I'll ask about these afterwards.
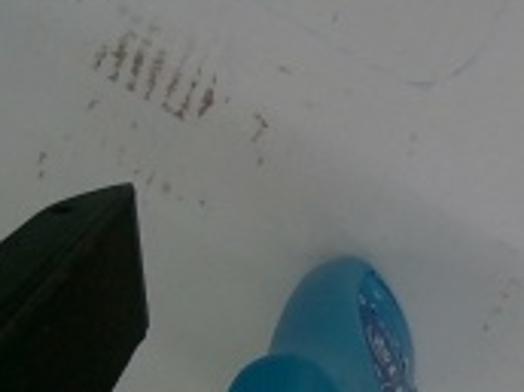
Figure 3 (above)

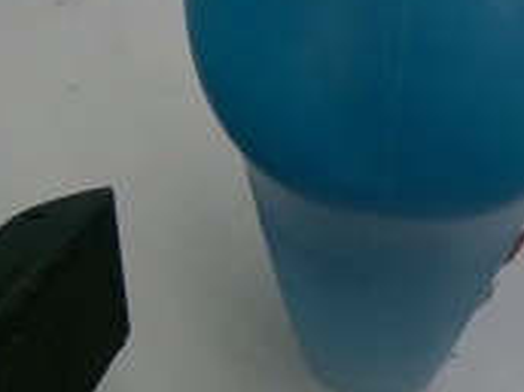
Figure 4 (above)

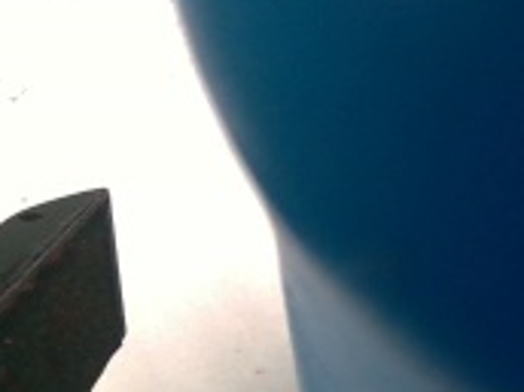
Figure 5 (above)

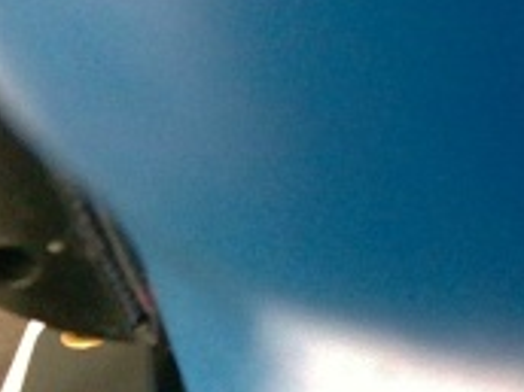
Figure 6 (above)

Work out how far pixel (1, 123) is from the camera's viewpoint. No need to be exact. 2 inches
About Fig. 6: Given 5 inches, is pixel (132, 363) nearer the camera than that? yes
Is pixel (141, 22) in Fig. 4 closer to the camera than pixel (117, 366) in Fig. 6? no
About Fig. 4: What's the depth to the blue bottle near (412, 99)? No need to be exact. 2 inches
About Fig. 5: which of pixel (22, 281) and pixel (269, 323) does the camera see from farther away pixel (269, 323)
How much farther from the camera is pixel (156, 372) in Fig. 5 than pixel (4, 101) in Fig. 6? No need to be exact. 5 inches
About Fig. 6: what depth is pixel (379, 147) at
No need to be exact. 2 inches
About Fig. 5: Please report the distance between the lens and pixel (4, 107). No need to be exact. 9 inches
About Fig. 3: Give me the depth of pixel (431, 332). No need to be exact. 14 inches
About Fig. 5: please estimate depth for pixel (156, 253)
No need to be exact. 8 inches
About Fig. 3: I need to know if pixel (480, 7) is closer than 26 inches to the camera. yes
